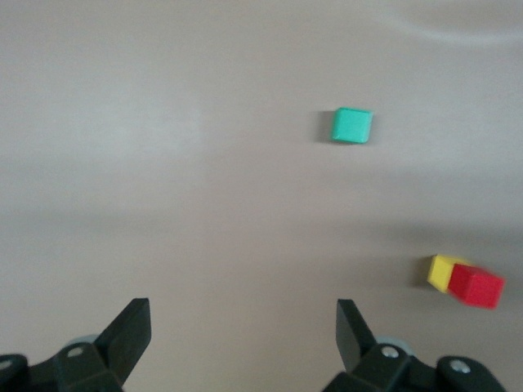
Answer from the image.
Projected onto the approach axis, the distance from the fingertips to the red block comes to 29.3 cm.
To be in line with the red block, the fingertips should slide 31.8 cm right.
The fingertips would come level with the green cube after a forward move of 33.1 cm.
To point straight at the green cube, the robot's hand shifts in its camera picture up.
